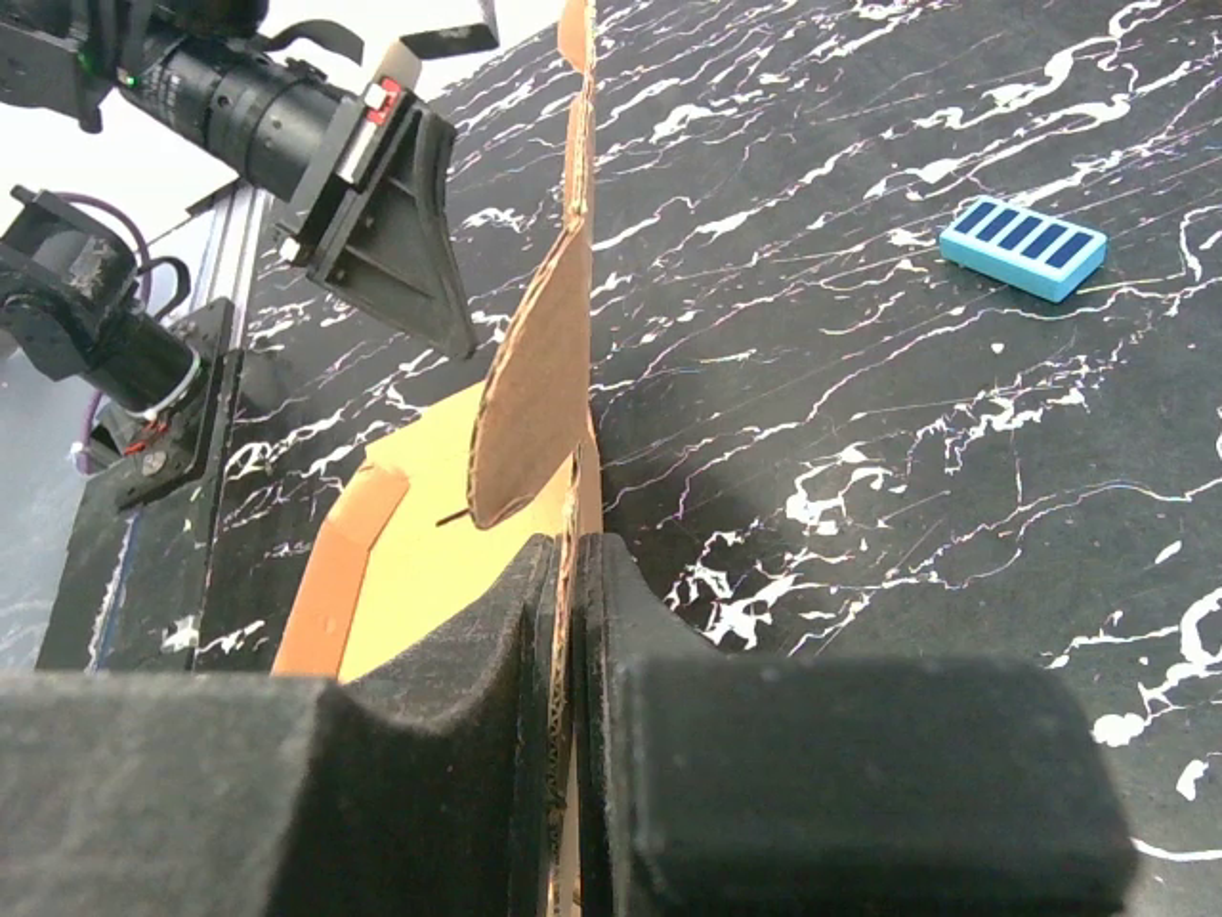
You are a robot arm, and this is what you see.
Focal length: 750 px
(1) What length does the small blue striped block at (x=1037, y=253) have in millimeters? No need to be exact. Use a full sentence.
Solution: The maximum extent of the small blue striped block at (x=1037, y=253) is roughly 59 mm.
